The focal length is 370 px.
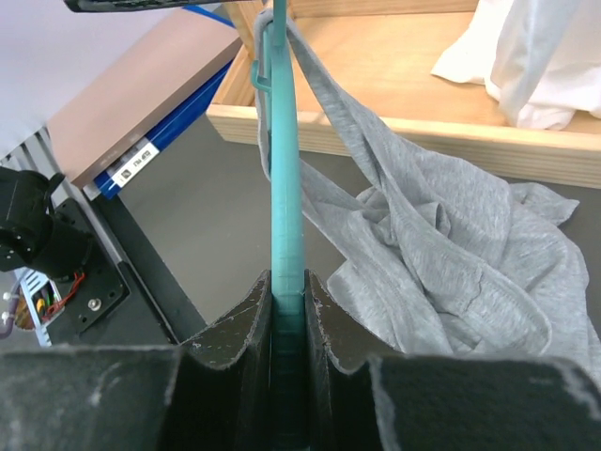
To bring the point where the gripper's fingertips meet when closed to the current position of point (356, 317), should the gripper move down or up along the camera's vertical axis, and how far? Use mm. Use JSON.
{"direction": "down", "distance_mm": 49}

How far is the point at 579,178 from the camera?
307mm

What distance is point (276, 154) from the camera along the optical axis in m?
0.135

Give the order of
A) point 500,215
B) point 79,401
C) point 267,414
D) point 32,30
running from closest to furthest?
point 79,401, point 267,414, point 500,215, point 32,30

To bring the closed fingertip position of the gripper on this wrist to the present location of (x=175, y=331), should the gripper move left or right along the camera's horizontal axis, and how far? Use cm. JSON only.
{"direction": "left", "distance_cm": 12.8}

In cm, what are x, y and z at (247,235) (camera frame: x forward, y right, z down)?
(40.0, -5.7, 0.7)

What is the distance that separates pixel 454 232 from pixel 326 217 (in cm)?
10.0

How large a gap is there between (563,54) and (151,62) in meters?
0.536

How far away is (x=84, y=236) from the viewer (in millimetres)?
444

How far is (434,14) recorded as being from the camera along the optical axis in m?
0.449

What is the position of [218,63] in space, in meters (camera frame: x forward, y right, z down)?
(0.506, -0.114, -0.228)

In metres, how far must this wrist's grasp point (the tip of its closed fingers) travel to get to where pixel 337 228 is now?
0.149

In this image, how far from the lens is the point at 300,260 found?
0.122 meters

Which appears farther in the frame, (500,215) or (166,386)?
(500,215)

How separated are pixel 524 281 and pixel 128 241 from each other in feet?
1.396

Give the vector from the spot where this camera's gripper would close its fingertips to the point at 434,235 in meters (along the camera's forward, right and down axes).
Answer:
(0.121, 0.102, -0.015)

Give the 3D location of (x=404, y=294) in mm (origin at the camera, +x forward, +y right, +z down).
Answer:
(276, 78, 49)

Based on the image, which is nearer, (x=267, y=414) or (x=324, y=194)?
(x=267, y=414)

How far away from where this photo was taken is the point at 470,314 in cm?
26.0

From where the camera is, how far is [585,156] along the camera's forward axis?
28.4 centimetres

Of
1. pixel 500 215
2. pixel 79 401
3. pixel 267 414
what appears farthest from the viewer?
pixel 500 215

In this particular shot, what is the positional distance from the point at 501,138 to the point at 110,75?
0.598m

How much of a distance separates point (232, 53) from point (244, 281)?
0.329 metres

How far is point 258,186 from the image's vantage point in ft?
1.392

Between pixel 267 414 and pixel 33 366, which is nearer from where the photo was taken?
pixel 33 366

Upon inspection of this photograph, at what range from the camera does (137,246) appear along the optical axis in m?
0.450

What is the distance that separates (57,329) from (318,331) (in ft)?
1.462
